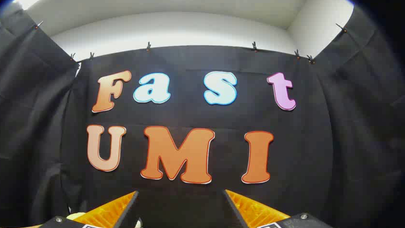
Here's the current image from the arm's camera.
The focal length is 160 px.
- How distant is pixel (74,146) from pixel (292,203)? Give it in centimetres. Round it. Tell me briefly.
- The straight-line distance between pixel (292,203) and pixel (74,146) is 145 centimetres.
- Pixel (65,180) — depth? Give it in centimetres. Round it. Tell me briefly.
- From the lens, pixel (65,180) is about 69 centimetres away.
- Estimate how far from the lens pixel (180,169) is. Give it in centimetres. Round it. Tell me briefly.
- Seen from the camera, pixel (180,169) lies at a depth of 73 centimetres.
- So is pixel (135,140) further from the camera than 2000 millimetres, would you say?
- no
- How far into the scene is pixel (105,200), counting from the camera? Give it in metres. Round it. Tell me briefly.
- In camera coordinates, pixel (105,200) has a depth of 0.68 metres.
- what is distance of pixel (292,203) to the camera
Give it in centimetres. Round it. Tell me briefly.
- The distance between the lens and pixel (292,203) is 63 centimetres.
